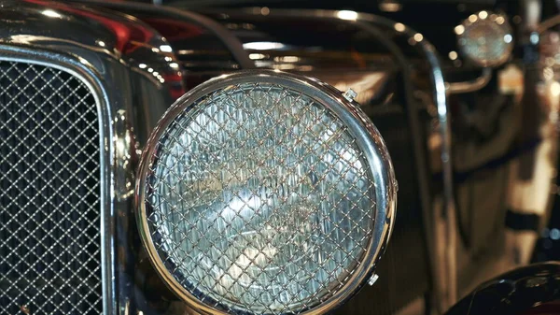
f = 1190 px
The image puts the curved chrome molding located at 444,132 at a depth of 260 cm.
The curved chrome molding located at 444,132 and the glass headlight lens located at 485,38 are 26 cm apart.
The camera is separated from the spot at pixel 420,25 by 271 cm.
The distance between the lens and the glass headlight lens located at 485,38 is 271 cm.
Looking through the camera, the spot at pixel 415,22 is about 272 cm away.
